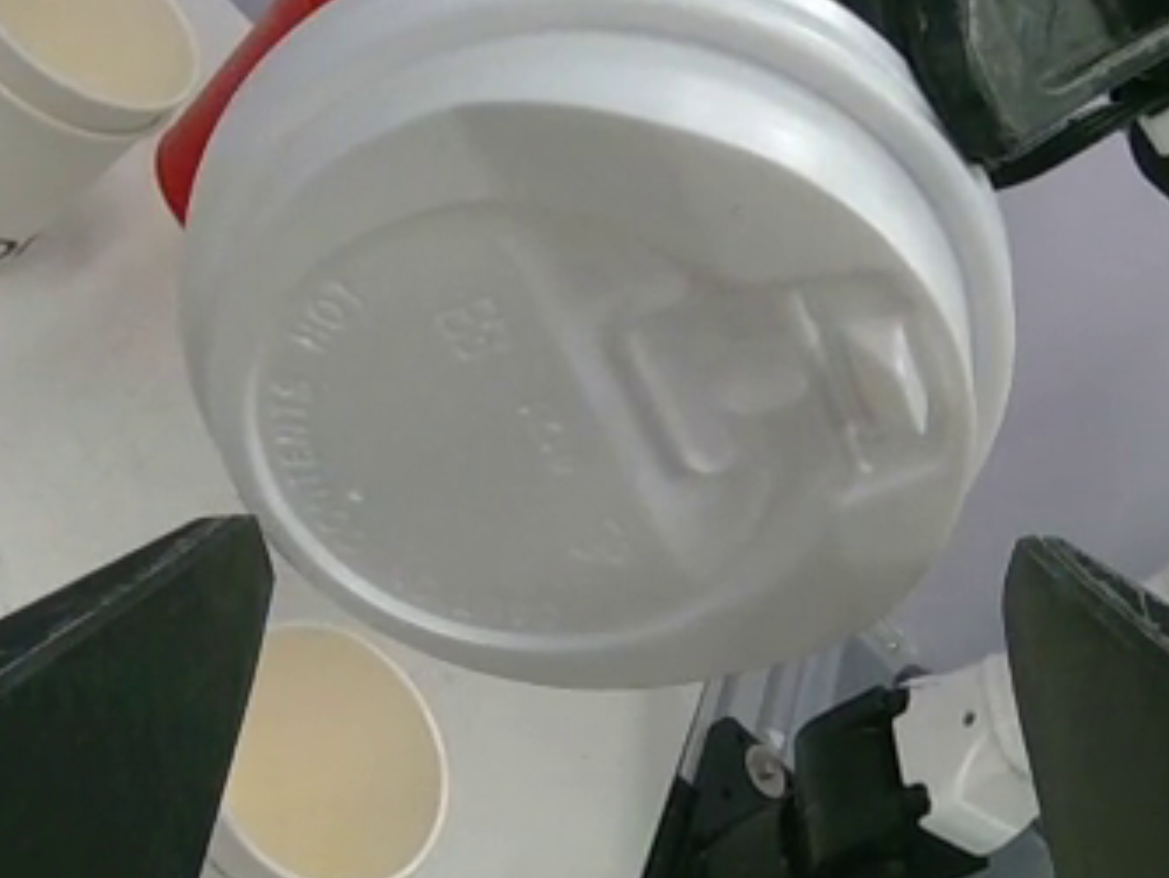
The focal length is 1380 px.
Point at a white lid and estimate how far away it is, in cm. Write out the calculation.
Position in the image: (600, 337)
Edge pixels: (187, 309), (1009, 309)
Apparent size = 1009 − 187 = 822 px
Physical size ≈ 8.1 cm
Distance = focal length × physical size ÷ apparent size = 1380 × 8.1 ÷ 822 = 13.6 cm
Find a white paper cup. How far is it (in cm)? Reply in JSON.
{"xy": [64, 15], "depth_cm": 52.7}
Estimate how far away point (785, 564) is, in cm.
14.2
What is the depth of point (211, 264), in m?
0.130
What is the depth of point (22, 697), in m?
0.096
